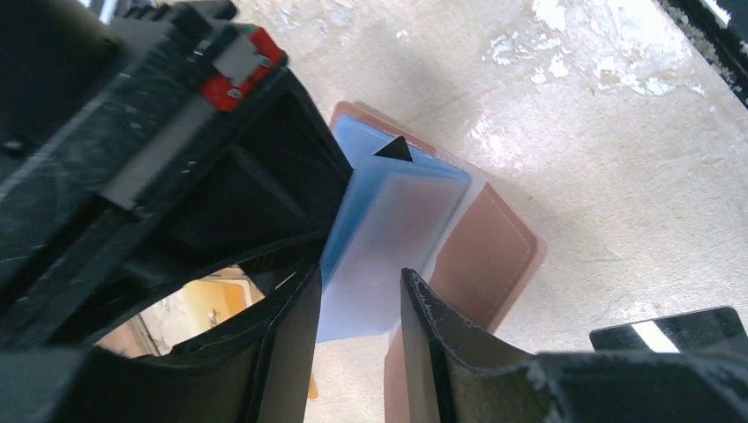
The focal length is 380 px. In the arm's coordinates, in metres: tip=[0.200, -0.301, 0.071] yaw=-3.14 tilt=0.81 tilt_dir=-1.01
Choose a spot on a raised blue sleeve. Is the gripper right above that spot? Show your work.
Raised blue sleeve: at (387, 228)
Going straight down, the gripper lands at: (377, 266)
Error right in the image ~ 0.004 m
Error up in the image ~ 0.017 m
Image right, in the arm's axes = (cos(yaw), sin(yaw)) = (cos(-3.14), sin(-3.14)) = (-1.000, -0.002)
Image up, in the arm's axes = (-sin(yaw), cos(yaw)) = (0.002, -1.000)
Move = error right * image right + error up * image up = 0.004 * (-1.000, -0.002) + 0.017 * (0.002, -1.000) = (-0.004, -0.017) m
Target = tip + move = (0.200, -0.301) + (-0.004, -0.017) = (0.196, -0.318) m
Length of the move = sqrt((-0.004)**2 + (-0.017)**2) = 0.017 m
Lined up (within 0.02 m)? 0.017 < 0.02, so yes
